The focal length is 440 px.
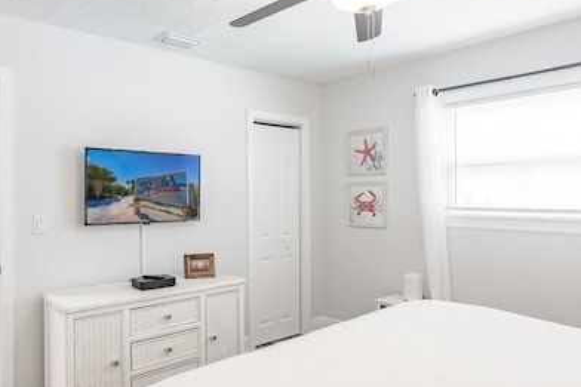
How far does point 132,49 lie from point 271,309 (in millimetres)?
2535

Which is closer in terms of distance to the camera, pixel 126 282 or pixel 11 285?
pixel 11 285

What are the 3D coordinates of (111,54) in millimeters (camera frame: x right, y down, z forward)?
(-1255, -976, 2939)

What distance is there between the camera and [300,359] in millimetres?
1696

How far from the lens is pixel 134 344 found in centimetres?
254

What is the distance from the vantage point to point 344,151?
14.1 ft

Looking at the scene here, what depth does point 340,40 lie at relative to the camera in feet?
10.5

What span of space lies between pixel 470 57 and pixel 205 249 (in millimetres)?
2496

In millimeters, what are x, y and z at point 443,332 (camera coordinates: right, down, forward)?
(679, 632, 2089)

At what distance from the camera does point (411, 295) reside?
11.8 feet

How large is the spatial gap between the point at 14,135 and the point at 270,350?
6.56ft

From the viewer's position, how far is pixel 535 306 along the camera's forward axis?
3185mm

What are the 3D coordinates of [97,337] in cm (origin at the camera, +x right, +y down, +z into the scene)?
(-111, 82, 238)

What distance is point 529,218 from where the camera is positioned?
3.23 metres

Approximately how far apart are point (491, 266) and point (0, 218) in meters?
3.33

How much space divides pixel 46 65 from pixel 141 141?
2.60ft

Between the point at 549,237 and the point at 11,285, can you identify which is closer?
the point at 11,285

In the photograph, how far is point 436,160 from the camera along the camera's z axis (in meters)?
3.56

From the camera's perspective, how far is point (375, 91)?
4050 millimetres

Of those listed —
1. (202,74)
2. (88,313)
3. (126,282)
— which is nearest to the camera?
(88,313)

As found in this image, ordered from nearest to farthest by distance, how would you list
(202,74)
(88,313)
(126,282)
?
(88,313) < (126,282) < (202,74)

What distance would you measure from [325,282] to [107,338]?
2463 mm

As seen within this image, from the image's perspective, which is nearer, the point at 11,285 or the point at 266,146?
the point at 11,285
